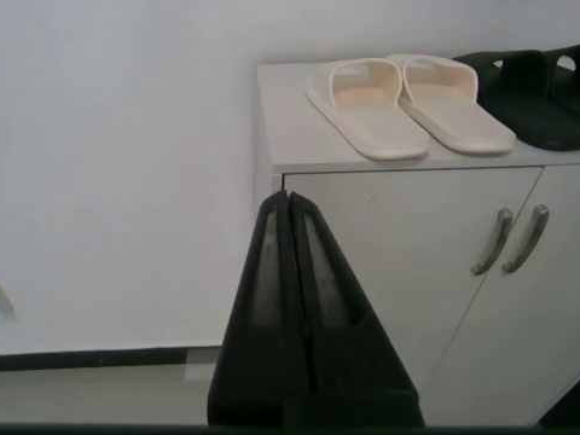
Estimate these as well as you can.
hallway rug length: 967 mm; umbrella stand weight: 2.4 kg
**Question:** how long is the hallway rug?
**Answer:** the hallway rug is 967 mm long.

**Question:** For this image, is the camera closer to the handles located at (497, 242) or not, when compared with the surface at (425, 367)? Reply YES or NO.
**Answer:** YES

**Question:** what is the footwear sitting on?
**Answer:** the top of a white cabinet

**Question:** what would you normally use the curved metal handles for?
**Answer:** pulling the doors open

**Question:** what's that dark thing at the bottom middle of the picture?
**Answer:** it's the black gripper, with its two fingers pointing forward.

